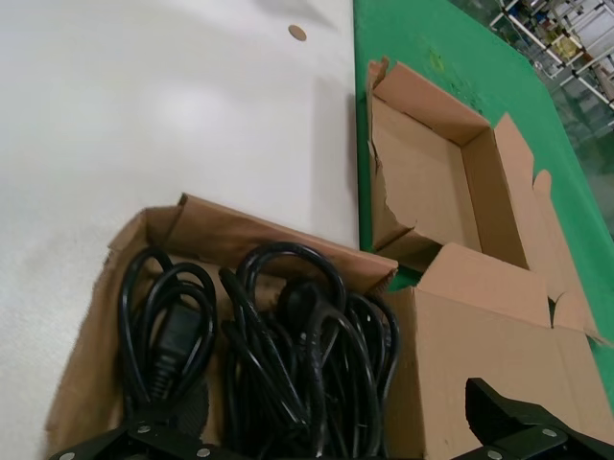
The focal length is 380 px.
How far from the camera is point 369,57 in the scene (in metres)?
0.54

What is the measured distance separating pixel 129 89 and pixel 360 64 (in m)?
0.32

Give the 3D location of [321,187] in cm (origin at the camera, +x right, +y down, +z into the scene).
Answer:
(1.3, -4.5, 37.5)

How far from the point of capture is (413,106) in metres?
0.50

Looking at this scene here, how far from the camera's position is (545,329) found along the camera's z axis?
0.36 meters

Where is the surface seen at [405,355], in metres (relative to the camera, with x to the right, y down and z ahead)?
(0.074, 0.094, 0.286)

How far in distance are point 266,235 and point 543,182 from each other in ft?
1.93

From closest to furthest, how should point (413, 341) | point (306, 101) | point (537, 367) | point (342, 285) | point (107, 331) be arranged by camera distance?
1. point (107, 331)
2. point (342, 285)
3. point (413, 341)
4. point (537, 367)
5. point (306, 101)

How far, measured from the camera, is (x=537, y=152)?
2.326 feet

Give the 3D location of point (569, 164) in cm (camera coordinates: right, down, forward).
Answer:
(53.7, -14.0, 76.8)

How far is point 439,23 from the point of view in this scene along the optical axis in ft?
2.46

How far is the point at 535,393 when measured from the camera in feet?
1.05

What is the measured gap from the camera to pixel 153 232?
0.24 meters

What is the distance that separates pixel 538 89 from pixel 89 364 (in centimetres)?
105.3

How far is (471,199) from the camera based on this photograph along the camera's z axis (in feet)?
1.66

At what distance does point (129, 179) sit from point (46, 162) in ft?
0.17

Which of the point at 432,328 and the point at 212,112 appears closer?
the point at 432,328

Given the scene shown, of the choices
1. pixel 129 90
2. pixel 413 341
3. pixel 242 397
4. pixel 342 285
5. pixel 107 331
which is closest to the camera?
pixel 107 331

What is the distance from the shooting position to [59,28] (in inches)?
11.93

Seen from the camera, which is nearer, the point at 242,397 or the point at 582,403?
the point at 242,397

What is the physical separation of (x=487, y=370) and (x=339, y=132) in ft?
0.92

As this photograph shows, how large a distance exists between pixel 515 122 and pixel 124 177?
2.360ft
